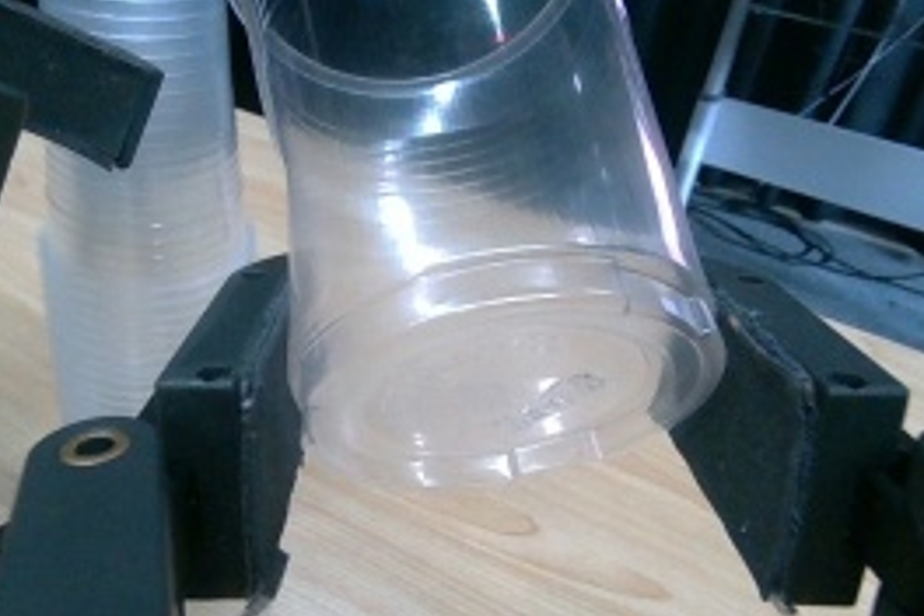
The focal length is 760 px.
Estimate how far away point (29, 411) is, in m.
0.30
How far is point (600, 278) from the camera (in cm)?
7.0
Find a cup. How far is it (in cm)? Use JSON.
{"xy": [505, 341], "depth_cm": 7.2}
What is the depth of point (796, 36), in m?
1.79
